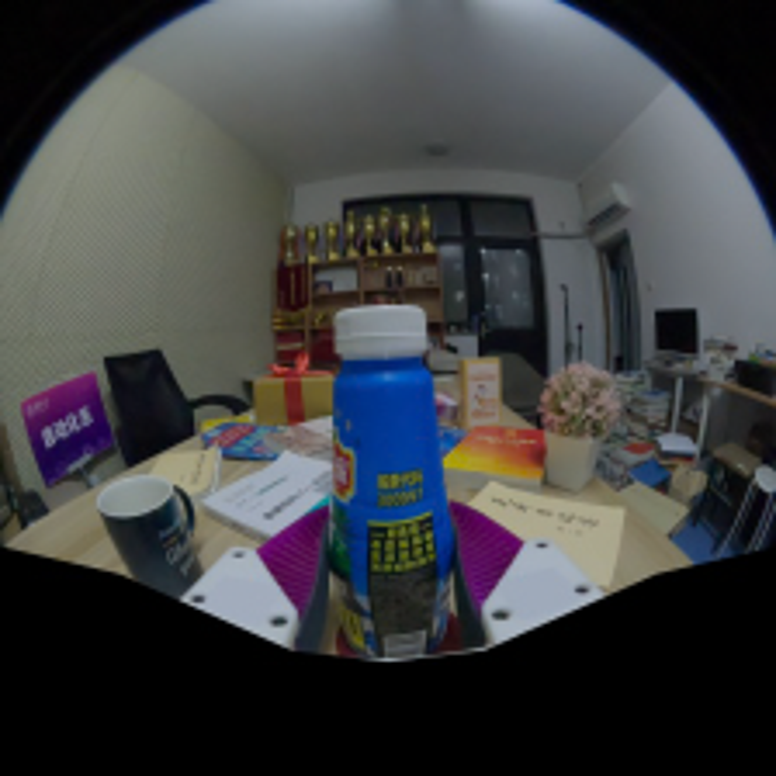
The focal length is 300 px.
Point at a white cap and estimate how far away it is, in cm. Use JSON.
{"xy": [382, 334], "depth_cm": 9.5}
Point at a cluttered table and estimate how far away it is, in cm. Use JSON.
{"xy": [597, 528], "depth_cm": 22.6}
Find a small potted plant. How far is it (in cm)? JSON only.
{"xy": [576, 417], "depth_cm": 31.1}
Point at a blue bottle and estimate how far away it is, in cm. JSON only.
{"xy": [389, 486], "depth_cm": 9.4}
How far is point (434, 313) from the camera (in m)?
3.10
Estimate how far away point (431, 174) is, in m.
2.98
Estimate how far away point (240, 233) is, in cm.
234.6
